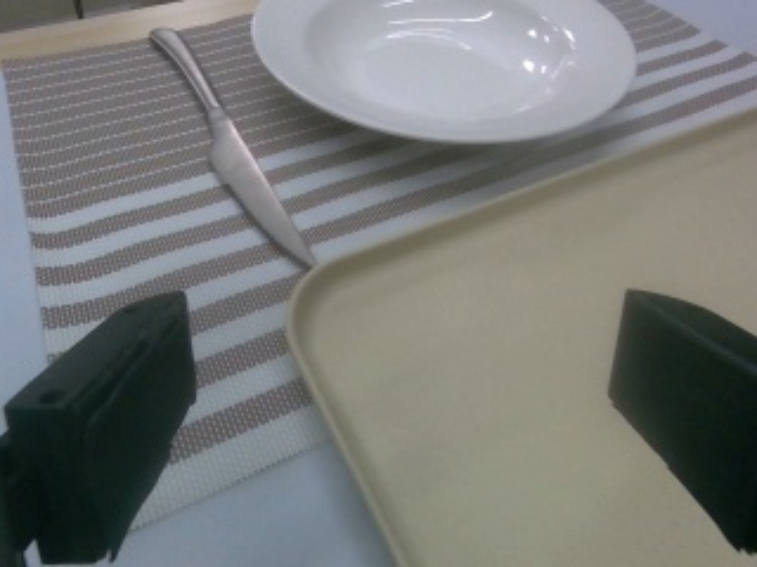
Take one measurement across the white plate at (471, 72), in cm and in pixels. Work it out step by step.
Real span ≈ 18.7 cm
Edges: (270, 72), (632, 72)
Span in pixels = 632 − 270 = 362 px
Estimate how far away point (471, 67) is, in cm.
31.6
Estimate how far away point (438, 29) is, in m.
0.338
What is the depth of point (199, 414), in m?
0.179
